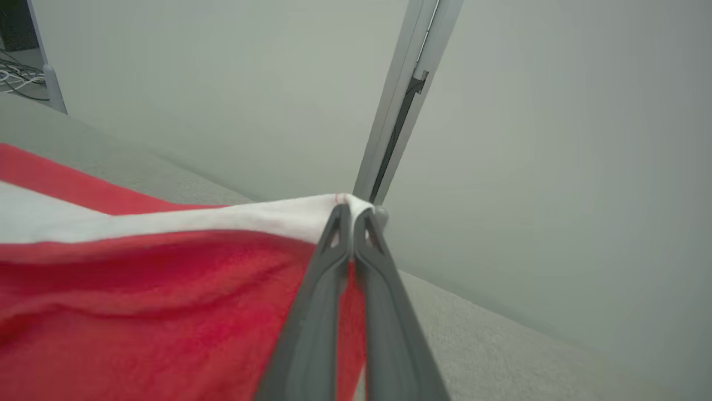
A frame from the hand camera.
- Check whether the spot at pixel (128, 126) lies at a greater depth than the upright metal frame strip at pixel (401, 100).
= Yes
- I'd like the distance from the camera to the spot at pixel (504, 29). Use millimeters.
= 356
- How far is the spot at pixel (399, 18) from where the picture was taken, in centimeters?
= 38.8
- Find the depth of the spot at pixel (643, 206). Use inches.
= 14.9
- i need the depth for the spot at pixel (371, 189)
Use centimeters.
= 53.9
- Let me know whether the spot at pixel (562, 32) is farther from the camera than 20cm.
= Yes
